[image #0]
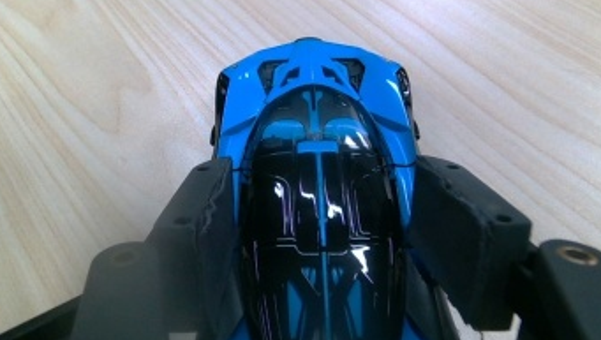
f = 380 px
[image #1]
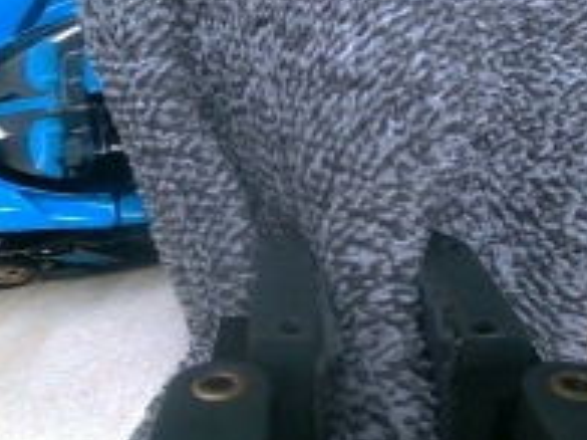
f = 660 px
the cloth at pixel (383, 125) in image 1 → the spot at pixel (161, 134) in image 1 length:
3.6 centimetres
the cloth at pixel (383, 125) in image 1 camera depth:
10.3 centimetres
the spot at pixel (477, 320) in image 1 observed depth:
7.7 centimetres
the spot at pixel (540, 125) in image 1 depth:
10.5 centimetres
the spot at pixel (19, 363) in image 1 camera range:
14.6 centimetres
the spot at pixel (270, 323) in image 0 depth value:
8.5 centimetres
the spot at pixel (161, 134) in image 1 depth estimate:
10.9 centimetres
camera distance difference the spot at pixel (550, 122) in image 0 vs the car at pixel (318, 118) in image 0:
2.6 centimetres
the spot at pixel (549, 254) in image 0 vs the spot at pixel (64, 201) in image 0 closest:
the spot at pixel (549, 254) in image 0
